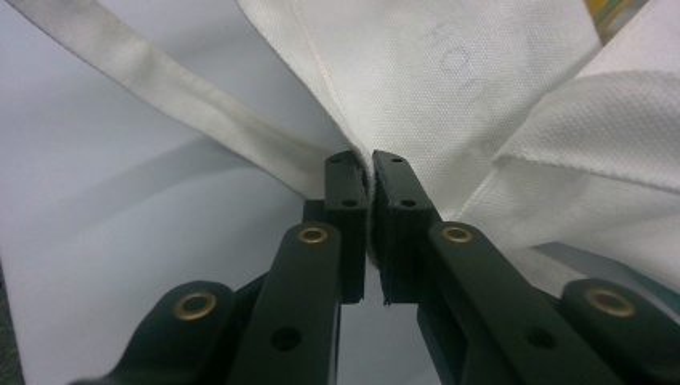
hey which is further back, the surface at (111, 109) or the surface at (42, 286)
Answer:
the surface at (111, 109)
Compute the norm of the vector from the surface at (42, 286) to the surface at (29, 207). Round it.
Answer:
4cm
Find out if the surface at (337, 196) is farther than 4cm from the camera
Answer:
yes
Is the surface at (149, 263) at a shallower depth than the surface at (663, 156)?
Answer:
no
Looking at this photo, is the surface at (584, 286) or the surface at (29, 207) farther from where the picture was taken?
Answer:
the surface at (29, 207)
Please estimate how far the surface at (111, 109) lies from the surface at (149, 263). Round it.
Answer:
9cm
